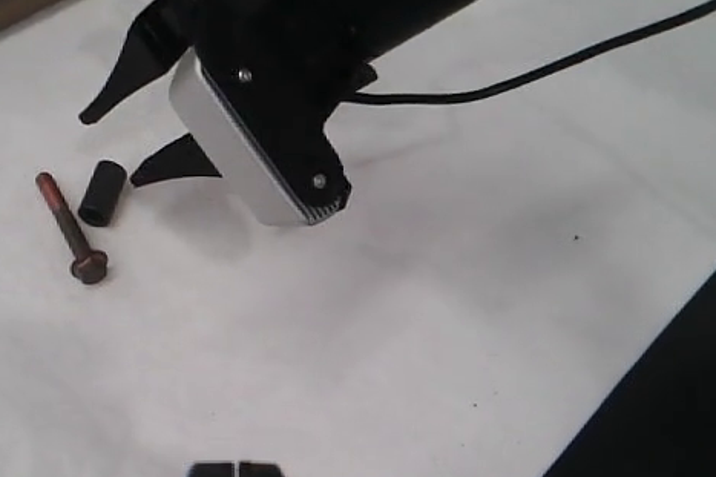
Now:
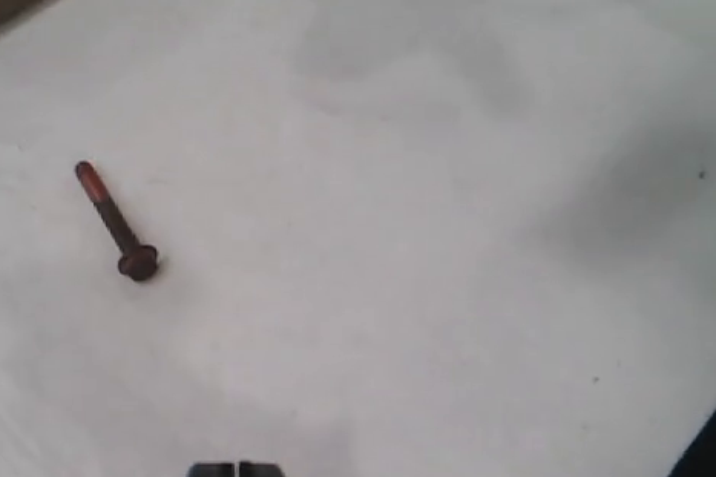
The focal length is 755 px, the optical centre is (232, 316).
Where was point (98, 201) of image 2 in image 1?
[57, 209]
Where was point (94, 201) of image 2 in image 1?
[52, 209]
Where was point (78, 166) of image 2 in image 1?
[40, 176]
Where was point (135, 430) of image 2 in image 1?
[67, 420]
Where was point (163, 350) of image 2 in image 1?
[99, 350]
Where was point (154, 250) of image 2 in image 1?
[104, 256]
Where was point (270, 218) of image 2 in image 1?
[207, 242]
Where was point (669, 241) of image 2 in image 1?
[545, 295]
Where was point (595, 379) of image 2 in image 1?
[476, 406]
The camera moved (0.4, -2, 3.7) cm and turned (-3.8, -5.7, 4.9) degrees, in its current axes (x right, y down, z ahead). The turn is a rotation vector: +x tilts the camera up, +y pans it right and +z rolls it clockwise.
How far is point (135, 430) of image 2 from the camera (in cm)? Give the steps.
Match in image 1: (67, 420)
Lens distortion: small
With the camera's turn undone = (67, 420) rotated by (3.8, 5.7, -4.9) degrees = (152, 378)
Disparity in y = 378 - 430 = -52 px
Pixels from centre = 378 - 316 = 62 px
Depth = (focal length * move down - pixels from centre * move ahead) / disparity = (755 * (-2) - 62 * 3.7) / (-52) = (-1510 - 229.4) / (-52) = -1739.4 / (-52) = 33.5 cm
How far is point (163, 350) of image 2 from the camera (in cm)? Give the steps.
Match in image 1: (99, 350)
Lens distortion: small
With the camera's turn undone = (99, 350) rotated by (3.8, 5.7, -4.9) degrees = (177, 308)
Disparity in y = 308 - 350 = -42 px
Pixels from centre = 308 - 316 = -8 px
Depth = (focal length * move down - pixels from centre * move ahead) / disparity = (755 * (-2) - (-8) * 3.7) / (-42) = (-1510 - (-29.6)) / (-42) = -1480.4 / (-42) = 35.2 cm
